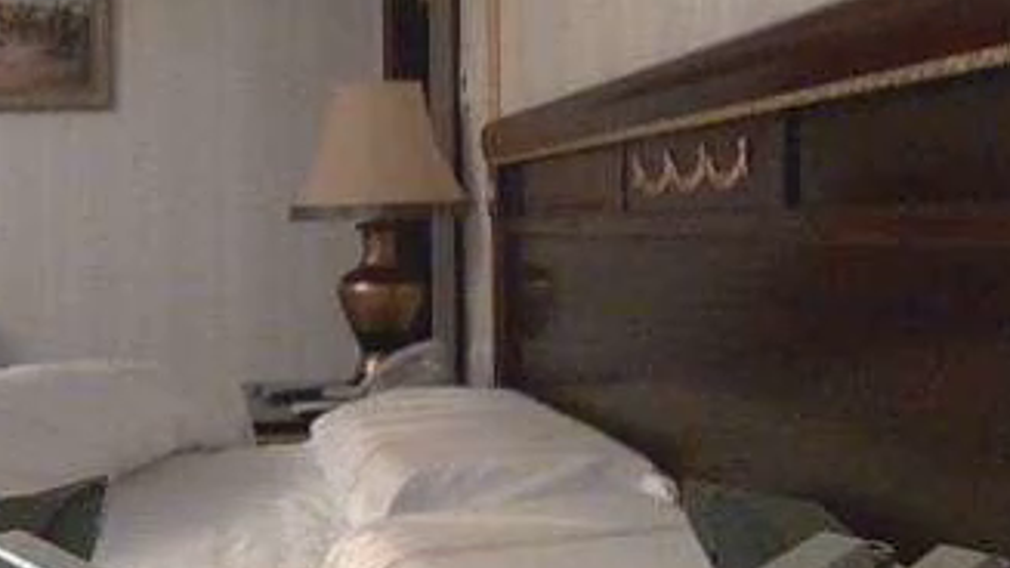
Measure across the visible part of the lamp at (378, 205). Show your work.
Actual size ≈ 56.5 cm
Edge pixels: (334, 95), (422, 316)
Apparent size = sqrt((422 - 334)^2 + (316 - 95)^2) = 238 px
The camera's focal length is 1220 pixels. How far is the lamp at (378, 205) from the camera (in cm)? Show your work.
Distance from the camera = focal length * actual size / apparent size = 1220 * 56.5 / 238 = 289.6 cm
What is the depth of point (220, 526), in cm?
166.3
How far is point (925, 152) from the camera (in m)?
1.02
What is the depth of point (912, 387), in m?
1.04
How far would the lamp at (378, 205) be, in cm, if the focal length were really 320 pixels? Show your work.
Distance from the camera = focal length * actual size / apparent size = 320 * 56.5 / 238 = 76.0 cm
